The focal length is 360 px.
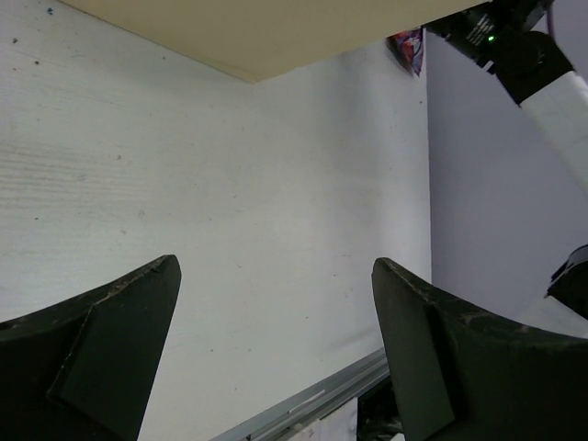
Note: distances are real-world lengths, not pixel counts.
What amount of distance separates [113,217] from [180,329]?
10.9 cm

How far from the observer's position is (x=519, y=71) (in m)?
0.379

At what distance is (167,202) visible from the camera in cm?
29.6

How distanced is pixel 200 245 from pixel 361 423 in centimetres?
38.4

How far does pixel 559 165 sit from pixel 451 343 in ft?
2.553

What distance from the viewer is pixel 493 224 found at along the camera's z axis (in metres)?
0.741

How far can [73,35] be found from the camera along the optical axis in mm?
245

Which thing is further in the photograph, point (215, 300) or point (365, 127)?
point (365, 127)

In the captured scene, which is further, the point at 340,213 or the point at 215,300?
the point at 340,213

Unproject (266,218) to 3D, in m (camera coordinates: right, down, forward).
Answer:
(-0.022, -0.006, 0.386)

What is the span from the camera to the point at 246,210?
0.363 meters

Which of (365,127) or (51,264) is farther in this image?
(365,127)

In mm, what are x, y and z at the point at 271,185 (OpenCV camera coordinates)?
(-17, -42, 392)

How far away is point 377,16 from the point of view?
0.817 feet

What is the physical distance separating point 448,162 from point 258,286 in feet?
1.993

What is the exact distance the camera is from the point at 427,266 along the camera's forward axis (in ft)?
2.454

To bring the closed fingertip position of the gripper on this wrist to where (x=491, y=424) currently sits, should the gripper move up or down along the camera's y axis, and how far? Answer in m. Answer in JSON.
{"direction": "down", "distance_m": 0.021}

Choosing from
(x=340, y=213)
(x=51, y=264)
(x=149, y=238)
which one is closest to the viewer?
(x=51, y=264)

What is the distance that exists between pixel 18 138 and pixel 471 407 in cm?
26.6

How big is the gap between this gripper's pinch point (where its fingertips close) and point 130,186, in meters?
0.174

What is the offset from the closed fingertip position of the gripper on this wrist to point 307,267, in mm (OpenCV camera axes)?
(30, 36, 288)

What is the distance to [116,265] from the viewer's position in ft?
0.863

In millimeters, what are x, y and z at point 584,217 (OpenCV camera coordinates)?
(544, -12, 652)

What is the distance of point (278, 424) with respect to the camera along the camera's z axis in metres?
0.393

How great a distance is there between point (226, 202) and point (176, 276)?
0.199m

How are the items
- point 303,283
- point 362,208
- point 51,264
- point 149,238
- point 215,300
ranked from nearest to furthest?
point 51,264 → point 149,238 → point 215,300 → point 303,283 → point 362,208

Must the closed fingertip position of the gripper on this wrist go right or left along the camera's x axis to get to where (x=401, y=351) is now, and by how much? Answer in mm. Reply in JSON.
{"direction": "right", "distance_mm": 41}
